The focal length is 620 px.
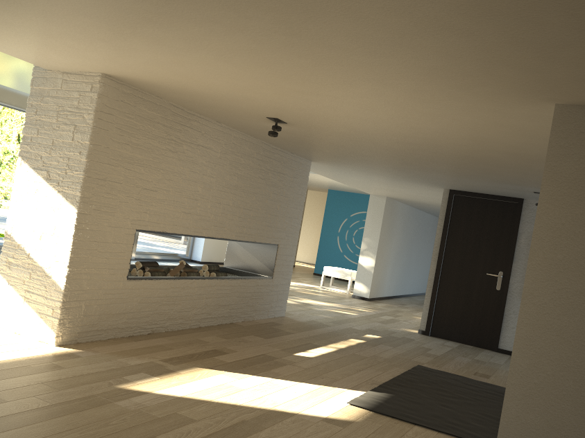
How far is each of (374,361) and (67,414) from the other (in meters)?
3.36

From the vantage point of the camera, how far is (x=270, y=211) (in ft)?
22.6

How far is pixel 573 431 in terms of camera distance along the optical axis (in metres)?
2.98

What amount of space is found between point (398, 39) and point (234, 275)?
509 cm

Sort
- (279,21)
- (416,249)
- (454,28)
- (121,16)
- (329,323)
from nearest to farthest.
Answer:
(454,28) < (279,21) < (121,16) < (329,323) < (416,249)

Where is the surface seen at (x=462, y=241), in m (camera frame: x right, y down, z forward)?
(2.21, 0.29, 8.08)

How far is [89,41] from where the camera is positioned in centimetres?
346

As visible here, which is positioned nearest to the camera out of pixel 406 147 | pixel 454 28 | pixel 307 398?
pixel 454 28

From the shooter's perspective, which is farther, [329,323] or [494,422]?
[329,323]

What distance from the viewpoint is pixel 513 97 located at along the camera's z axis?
3.15m

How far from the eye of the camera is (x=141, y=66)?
3.86 m

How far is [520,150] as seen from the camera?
14.9ft

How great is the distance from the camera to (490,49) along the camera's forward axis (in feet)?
8.19

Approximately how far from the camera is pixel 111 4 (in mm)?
2719

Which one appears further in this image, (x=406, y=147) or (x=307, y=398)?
(x=406, y=147)

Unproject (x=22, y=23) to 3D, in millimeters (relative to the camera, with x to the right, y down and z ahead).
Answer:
(-1460, -1060, 3294)

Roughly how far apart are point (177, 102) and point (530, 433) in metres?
3.51

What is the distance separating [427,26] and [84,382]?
2.72 metres

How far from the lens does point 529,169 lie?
17.7ft

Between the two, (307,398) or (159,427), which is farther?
(307,398)

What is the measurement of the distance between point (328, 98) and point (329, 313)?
5192 millimetres

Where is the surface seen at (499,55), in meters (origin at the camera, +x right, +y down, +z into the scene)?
(0.85, -0.67, 2.56)

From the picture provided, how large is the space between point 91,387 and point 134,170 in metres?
1.83
